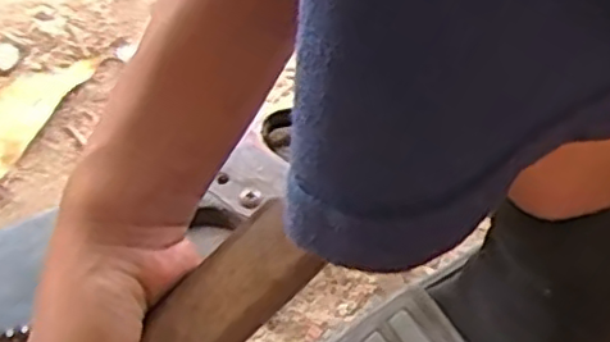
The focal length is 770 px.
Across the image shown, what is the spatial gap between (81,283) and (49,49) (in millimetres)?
252

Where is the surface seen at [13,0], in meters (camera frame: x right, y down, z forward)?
(-0.201, -0.117, 0.517)

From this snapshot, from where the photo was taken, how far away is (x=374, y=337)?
0.34m

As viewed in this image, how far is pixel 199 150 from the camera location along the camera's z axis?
0.31 metres

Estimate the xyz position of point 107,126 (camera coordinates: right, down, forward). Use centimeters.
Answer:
(-7.6, -1.7, 29.3)

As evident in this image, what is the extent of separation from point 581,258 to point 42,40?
1.173 ft

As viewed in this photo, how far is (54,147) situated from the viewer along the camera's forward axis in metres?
0.44

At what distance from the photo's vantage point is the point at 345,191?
7.34 inches

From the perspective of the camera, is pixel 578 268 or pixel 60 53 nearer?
pixel 578 268

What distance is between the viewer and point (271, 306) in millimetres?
308

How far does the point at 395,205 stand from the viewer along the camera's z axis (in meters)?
0.19

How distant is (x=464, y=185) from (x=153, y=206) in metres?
0.14

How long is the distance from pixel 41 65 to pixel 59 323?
248 mm

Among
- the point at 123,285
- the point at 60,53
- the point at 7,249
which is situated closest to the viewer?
the point at 123,285

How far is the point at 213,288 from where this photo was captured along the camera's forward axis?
30.3 centimetres

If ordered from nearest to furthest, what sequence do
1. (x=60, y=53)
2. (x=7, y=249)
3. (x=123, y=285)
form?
(x=123, y=285) < (x=7, y=249) < (x=60, y=53)

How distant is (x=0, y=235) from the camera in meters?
0.41

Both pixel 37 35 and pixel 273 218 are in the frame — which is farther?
pixel 37 35

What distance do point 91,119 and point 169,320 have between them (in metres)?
0.20

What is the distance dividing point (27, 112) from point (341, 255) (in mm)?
311

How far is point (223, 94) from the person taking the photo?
12.17 inches

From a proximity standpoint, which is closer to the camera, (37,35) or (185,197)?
(185,197)

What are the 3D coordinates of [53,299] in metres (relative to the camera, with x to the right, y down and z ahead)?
(-0.094, 0.048, 0.282)
